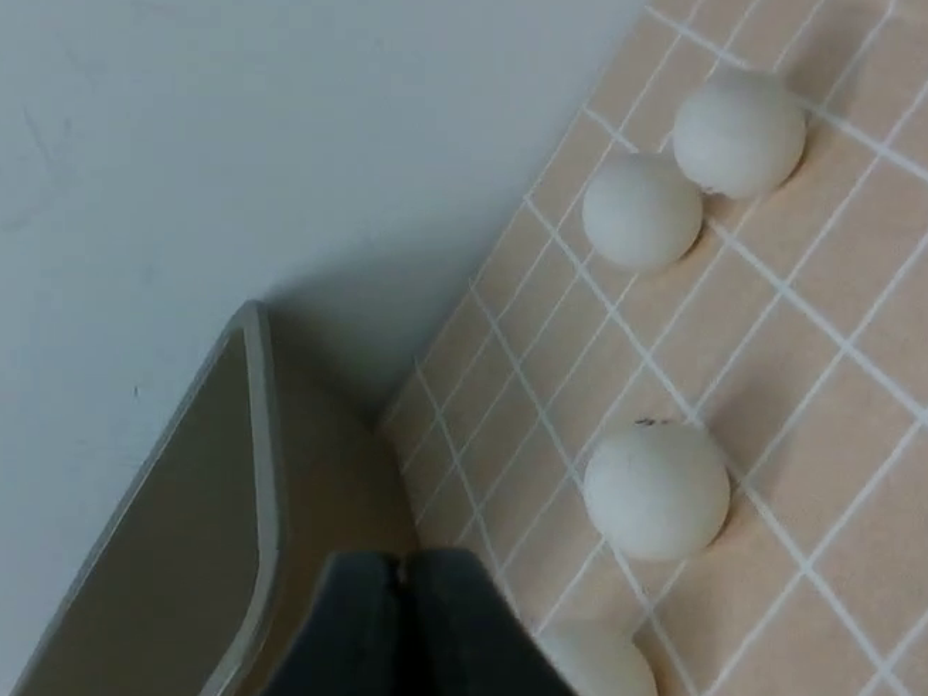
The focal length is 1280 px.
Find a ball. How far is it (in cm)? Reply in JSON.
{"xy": [740, 121], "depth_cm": 38.7}
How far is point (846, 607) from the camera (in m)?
0.311
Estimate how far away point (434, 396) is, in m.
0.583
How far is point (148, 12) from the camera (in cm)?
53.7
